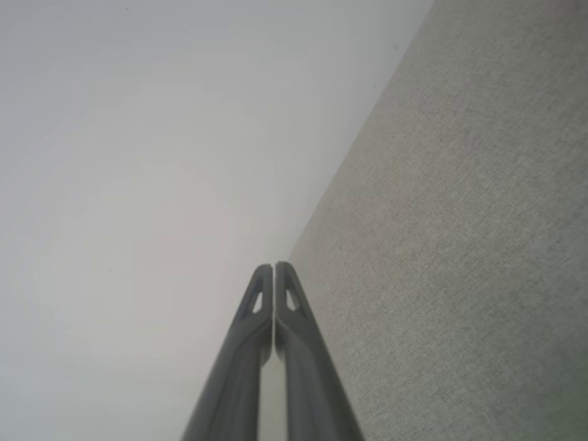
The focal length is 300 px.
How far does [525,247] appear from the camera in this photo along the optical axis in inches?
6.35

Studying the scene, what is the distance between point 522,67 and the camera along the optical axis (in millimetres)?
193

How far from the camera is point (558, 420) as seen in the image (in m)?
0.13

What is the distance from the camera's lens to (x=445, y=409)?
17.4 cm

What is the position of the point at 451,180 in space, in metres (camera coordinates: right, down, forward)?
(0.109, -0.028, 0.219)

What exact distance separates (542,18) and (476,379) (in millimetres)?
219

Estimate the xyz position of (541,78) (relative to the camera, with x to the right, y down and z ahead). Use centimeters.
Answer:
(14.1, -8.1, 17.8)

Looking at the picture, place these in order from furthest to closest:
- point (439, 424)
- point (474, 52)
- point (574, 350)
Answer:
point (474, 52), point (439, 424), point (574, 350)

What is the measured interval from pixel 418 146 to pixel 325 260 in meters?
0.16

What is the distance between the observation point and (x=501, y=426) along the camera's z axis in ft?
0.49

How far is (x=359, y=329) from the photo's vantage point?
258mm

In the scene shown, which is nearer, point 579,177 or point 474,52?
point 579,177

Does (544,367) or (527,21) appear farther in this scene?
(527,21)

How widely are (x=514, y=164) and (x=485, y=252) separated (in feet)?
0.17

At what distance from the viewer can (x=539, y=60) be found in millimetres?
183

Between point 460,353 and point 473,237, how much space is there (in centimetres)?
6.7

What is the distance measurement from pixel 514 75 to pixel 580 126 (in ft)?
0.21

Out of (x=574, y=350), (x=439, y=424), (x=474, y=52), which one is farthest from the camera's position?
(x=474, y=52)

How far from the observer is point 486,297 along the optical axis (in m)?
0.17

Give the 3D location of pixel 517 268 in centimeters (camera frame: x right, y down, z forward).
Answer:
(11.5, 2.5, 16.2)

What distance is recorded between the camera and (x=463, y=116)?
0.23m

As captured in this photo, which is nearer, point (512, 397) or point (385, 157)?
point (512, 397)

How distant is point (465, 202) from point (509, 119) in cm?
5.5
